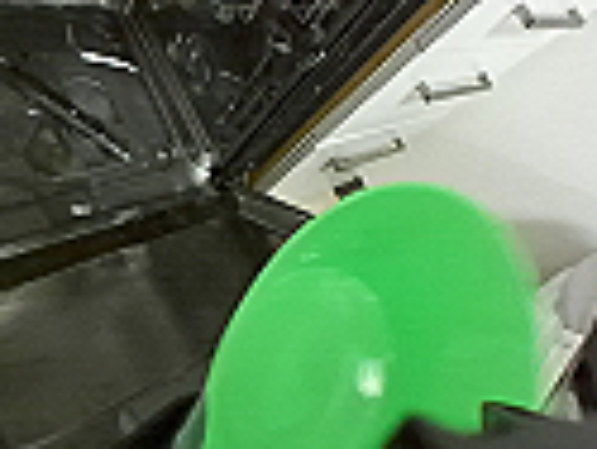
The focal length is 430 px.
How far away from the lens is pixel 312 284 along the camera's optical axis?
0.164 metres

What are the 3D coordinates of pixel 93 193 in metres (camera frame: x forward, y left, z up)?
(0.788, 0.384, 0.058)

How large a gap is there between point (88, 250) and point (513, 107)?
0.925m

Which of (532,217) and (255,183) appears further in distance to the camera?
(532,217)

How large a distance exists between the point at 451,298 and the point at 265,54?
0.661 metres

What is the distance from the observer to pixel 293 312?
0.523 ft

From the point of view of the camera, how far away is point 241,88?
773 mm

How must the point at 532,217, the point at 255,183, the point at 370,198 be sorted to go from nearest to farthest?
1. the point at 370,198
2. the point at 255,183
3. the point at 532,217

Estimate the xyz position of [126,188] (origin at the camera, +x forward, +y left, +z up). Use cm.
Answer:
(83.1, 33.8, 7.0)

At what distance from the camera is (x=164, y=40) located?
2.601ft

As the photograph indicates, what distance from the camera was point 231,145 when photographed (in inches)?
35.04

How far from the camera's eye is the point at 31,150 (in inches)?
29.77

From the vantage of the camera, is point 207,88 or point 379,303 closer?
point 379,303

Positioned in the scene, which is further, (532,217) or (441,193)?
(532,217)

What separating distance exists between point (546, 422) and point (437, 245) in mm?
94

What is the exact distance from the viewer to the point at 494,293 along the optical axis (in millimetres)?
164

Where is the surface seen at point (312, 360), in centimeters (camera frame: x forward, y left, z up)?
(16.1, -0.5, -5.1)

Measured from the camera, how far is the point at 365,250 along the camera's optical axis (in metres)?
0.167

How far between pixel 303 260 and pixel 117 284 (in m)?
0.533

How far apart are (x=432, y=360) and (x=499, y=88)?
3.252 feet

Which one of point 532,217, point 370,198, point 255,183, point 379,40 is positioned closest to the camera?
point 370,198

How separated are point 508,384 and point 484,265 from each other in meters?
0.044

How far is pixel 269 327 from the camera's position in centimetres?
15.2
